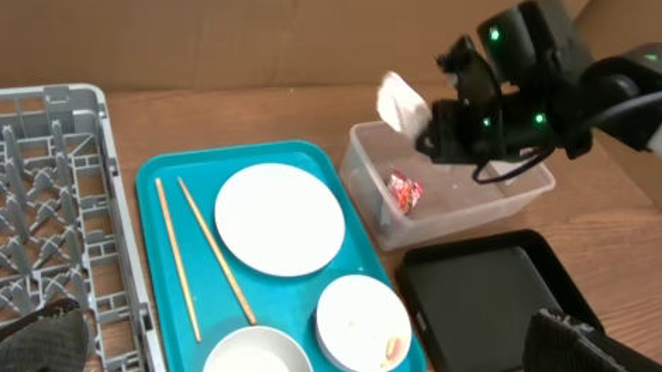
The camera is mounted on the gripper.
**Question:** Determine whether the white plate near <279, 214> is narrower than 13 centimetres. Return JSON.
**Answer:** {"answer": false}

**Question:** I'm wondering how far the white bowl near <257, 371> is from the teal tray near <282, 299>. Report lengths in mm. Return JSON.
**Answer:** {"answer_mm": 98}

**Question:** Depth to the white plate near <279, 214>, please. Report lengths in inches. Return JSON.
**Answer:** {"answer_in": 26.1}

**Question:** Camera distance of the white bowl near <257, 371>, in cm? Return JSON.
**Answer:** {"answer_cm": 51.5}

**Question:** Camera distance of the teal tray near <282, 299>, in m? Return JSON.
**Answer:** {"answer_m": 0.590}

